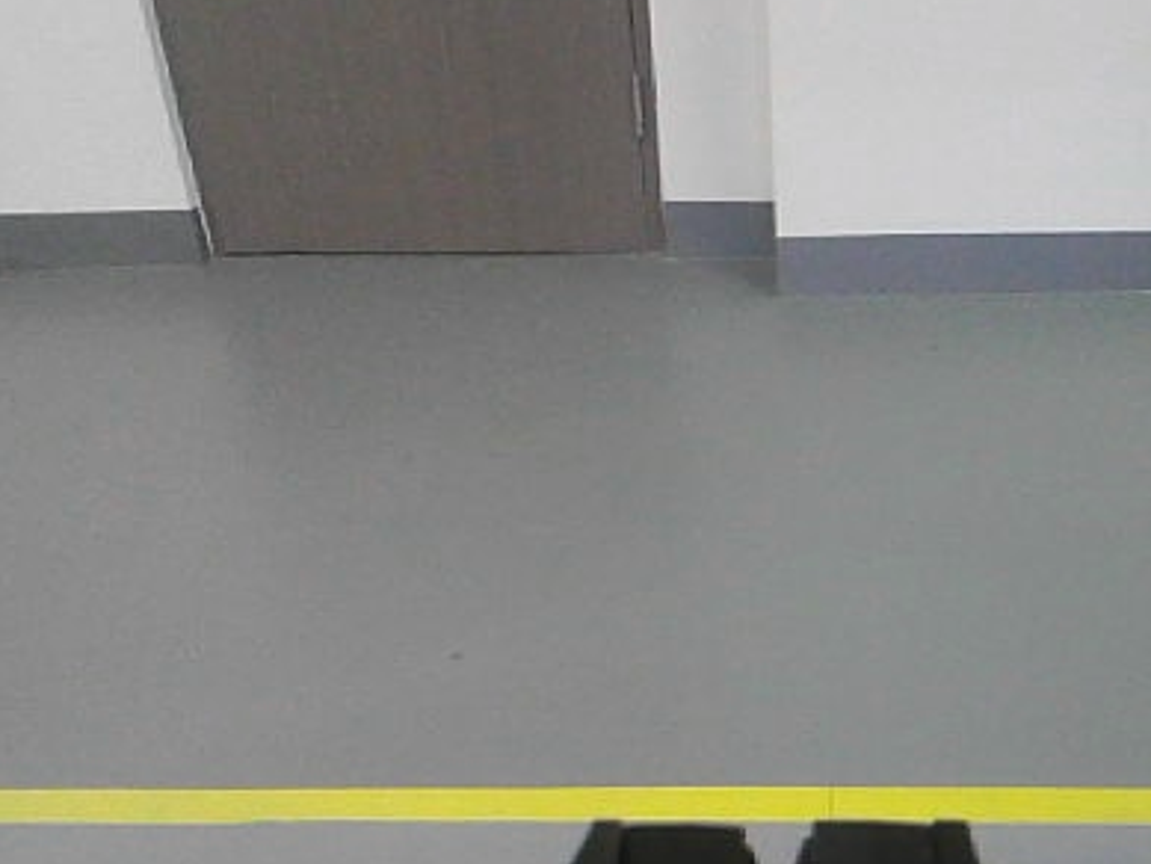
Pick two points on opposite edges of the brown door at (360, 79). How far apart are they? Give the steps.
Actual span ≈ 93.3 cm
Edges: (170, 79), (652, 79)
Apparent span = 652 - 170 = 482 px
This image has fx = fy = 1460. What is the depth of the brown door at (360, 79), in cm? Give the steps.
Distance = focal length * actual span / apparent span = 1460 * 93.3 / 482 = 282.6 cm
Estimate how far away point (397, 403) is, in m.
2.361
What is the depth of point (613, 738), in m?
1.575
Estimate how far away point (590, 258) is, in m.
2.925
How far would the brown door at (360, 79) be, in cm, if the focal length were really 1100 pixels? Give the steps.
Distance = focal length * actual span / apparent span = 1100 * 93.3 / 482 = 212.9 cm
